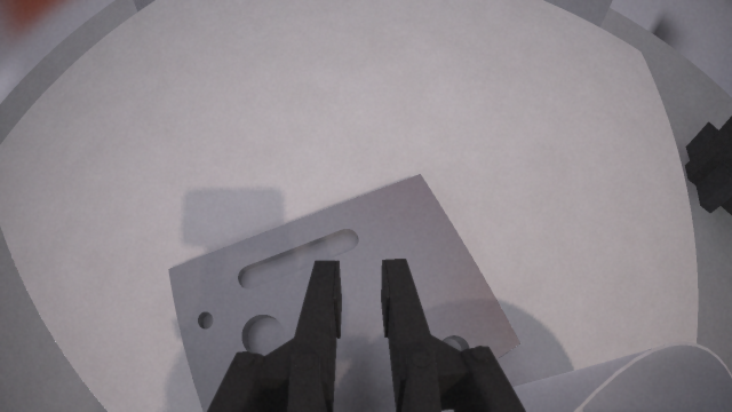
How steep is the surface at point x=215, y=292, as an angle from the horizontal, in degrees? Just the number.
0

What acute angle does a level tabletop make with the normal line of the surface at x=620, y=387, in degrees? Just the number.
6

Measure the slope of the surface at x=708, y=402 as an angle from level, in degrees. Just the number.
86

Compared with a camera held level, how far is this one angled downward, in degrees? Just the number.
60

